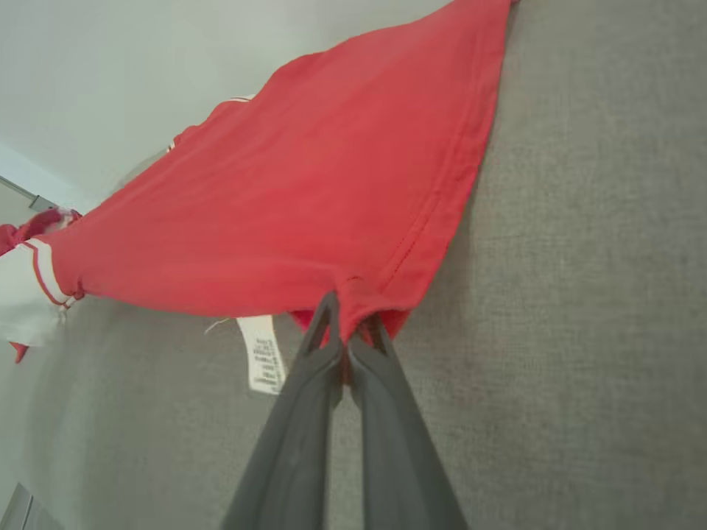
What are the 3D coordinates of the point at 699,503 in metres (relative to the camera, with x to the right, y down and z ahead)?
(0.103, 0.071, 0.095)

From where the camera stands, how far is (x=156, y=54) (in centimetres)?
59.4

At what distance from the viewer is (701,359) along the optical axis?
0.369ft

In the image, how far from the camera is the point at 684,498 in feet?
0.32

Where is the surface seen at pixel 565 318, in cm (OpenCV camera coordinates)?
(8.6, 2.1, 14.3)

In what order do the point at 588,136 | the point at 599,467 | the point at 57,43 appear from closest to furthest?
the point at 599,467 < the point at 588,136 < the point at 57,43

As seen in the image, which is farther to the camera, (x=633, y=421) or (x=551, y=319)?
(x=551, y=319)

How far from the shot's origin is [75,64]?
0.66 meters

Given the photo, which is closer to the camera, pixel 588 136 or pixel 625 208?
pixel 625 208

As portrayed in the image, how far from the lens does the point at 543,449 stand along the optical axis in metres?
0.12

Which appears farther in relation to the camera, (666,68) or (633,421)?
(666,68)

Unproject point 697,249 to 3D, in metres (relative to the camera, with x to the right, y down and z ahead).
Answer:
(0.129, -0.006, 0.130)

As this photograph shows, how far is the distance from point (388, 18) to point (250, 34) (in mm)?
201

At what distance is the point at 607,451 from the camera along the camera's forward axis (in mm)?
114

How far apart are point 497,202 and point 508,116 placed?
56mm

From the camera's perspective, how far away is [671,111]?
0.17 metres

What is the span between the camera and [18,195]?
1000mm

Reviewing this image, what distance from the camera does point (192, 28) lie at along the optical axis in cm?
54.1

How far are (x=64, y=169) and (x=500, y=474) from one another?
3.910 ft

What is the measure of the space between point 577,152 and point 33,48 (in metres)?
0.89

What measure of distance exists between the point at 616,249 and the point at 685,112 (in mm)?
81

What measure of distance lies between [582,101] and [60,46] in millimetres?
818

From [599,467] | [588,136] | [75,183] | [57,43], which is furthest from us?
[75,183]
